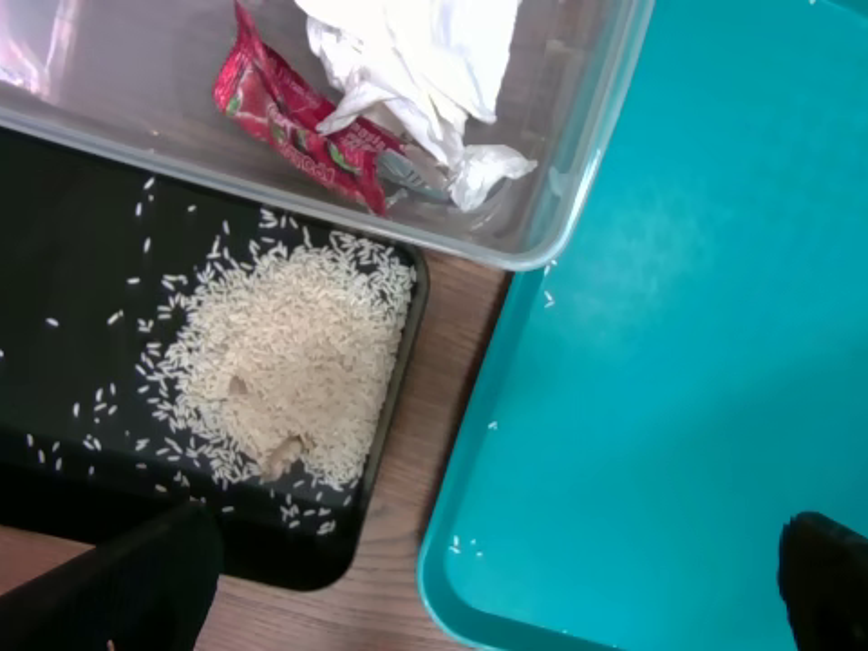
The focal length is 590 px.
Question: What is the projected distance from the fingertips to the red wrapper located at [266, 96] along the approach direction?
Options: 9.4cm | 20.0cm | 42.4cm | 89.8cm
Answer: 20.0cm

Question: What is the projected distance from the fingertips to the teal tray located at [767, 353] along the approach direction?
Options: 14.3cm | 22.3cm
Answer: 22.3cm

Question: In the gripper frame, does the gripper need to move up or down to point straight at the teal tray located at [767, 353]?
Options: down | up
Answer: down

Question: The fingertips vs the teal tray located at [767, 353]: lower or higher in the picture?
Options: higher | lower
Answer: lower

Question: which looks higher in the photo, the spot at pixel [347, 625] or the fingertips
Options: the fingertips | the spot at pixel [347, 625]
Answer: the fingertips

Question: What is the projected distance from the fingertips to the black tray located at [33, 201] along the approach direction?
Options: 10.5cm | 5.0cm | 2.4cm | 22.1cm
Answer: 22.1cm

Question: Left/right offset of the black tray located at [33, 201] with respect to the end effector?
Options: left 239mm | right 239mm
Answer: left 239mm

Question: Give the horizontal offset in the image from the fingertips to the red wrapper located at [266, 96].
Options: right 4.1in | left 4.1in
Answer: left 4.1in

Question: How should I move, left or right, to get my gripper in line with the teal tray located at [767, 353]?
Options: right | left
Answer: right

